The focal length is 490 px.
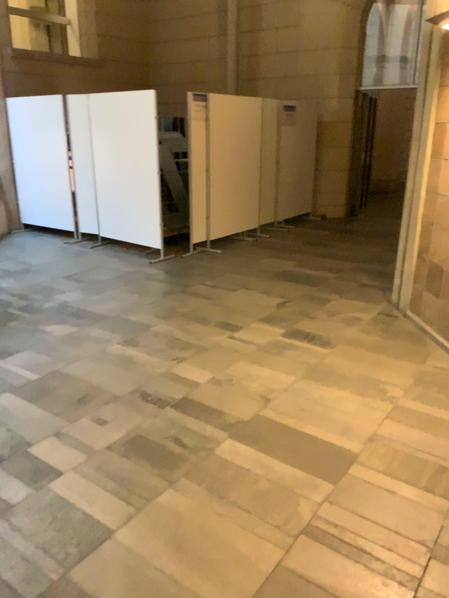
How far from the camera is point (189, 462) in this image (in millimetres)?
2381

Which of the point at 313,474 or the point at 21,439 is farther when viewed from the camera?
the point at 21,439

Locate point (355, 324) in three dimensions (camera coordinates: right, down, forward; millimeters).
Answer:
(1086, 266, 4062)

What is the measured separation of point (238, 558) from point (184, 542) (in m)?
0.22

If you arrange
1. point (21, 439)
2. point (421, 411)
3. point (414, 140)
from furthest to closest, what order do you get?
point (414, 140), point (421, 411), point (21, 439)

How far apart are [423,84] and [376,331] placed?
6.44 ft

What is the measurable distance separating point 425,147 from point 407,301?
4.18ft

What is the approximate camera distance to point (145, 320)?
13.5 feet

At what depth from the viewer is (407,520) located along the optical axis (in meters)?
2.04

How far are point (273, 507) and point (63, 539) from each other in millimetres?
862

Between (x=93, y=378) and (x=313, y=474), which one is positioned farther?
(x=93, y=378)

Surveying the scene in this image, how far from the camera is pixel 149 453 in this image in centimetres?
244

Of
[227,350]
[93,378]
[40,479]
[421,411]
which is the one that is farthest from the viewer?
[227,350]

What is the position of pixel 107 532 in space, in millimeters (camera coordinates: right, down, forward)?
(-463, 959, 1968)

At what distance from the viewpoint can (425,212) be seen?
156 inches

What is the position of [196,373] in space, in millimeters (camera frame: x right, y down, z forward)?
(-178, 533, 3232)

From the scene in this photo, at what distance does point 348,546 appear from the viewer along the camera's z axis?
1.92 m

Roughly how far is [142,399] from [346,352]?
1.52m

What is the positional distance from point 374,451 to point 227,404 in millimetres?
854

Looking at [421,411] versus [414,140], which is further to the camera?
[414,140]

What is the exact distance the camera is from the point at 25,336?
3801 mm

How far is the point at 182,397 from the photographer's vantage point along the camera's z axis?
2.95 metres

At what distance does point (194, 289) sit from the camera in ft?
16.0
